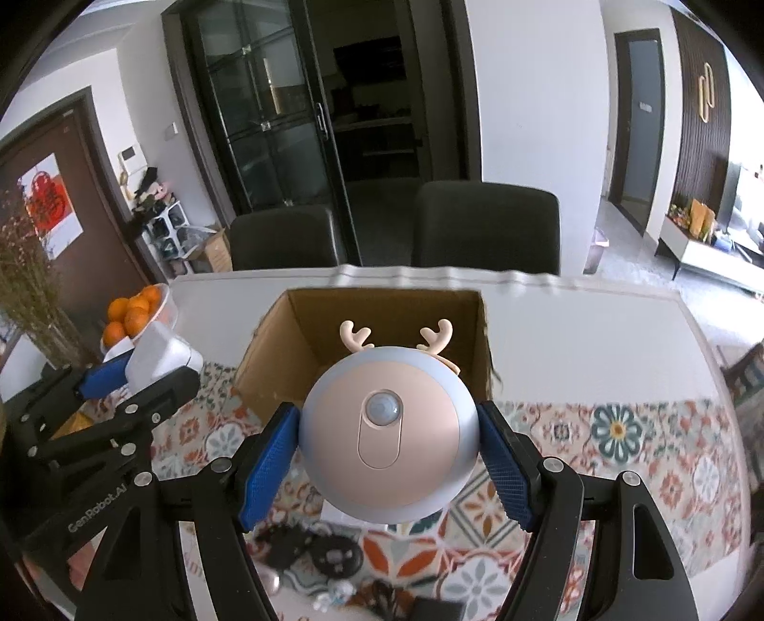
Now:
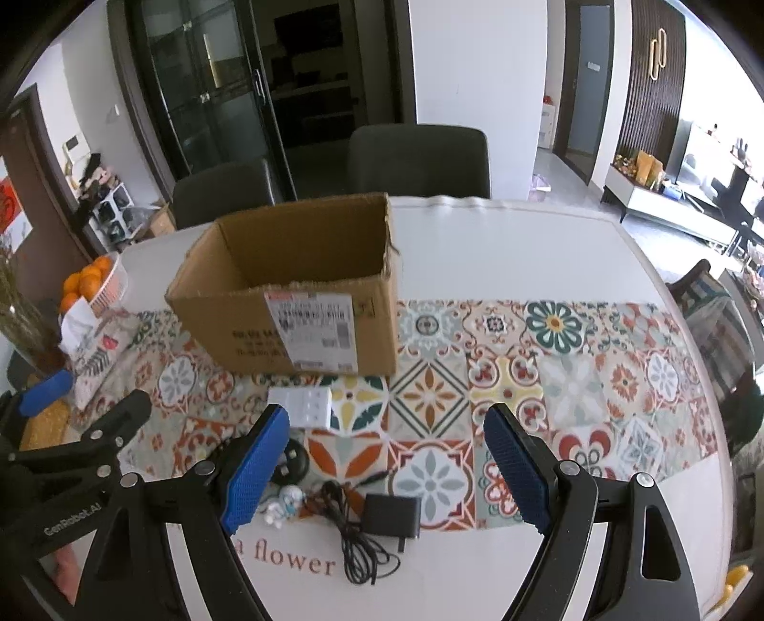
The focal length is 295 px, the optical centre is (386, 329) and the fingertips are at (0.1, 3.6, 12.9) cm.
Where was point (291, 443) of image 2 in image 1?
[346, 541]
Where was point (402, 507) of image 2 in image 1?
[447, 608]
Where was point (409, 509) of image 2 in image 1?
[453, 611]
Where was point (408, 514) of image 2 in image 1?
[451, 615]
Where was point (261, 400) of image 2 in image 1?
[318, 492]
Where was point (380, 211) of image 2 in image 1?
[472, 312]
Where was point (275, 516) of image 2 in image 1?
[323, 604]
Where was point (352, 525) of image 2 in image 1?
[397, 619]
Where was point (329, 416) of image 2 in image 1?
[387, 518]
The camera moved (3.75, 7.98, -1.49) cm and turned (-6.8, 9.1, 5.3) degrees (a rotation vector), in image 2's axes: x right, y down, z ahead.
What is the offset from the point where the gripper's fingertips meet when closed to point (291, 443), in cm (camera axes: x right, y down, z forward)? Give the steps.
Same point in image 1: (346, 541)
Lens distortion: too large to triangulate
Estimated depth ≈ 27.9 cm
Right of the camera ≈ -9.8 cm
Down from the camera ≈ 11.8 cm
From the fingertips = (right, down, depth) - fingertips = (-9.8, 11.8, 27.9) - (0.1, 3.6, 12.9) = (-9.9, 8.2, 15.0) cm
If I closed now, would that point be between the fingertips? no
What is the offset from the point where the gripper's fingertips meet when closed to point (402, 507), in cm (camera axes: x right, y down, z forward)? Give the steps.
Same point in image 1: (447, 608)
Lens distortion: too large to triangulate
Estimated depth ≈ 23.2 cm
Right of the camera ≈ 1.5 cm
Down from the camera ≈ 16.1 cm
From the fingertips = (right, down, depth) - fingertips = (1.5, 16.1, 23.2) - (0.1, 3.6, 12.9) = (1.4, 12.5, 10.3) cm
If I closed now, would that point be between the fingertips? no
